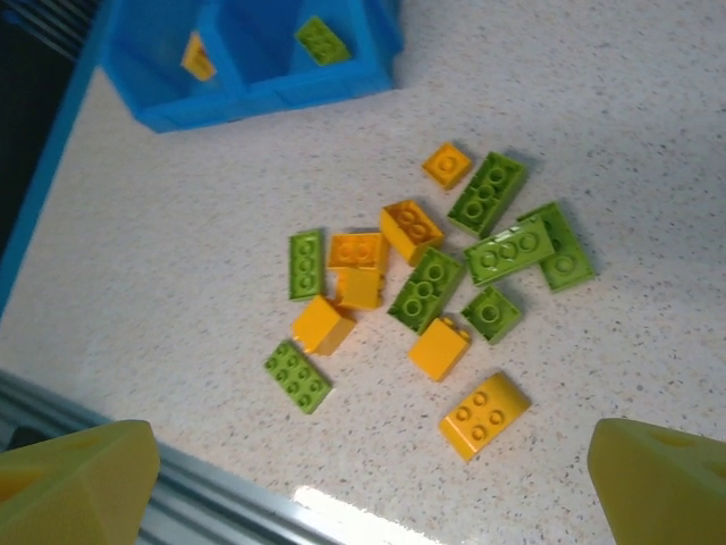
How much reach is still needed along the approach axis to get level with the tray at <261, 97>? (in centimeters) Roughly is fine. That'd be 40 cm.
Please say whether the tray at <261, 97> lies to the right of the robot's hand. No
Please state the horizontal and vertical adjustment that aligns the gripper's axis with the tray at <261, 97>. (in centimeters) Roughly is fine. The gripper should go 11 cm left and 4 cm up.
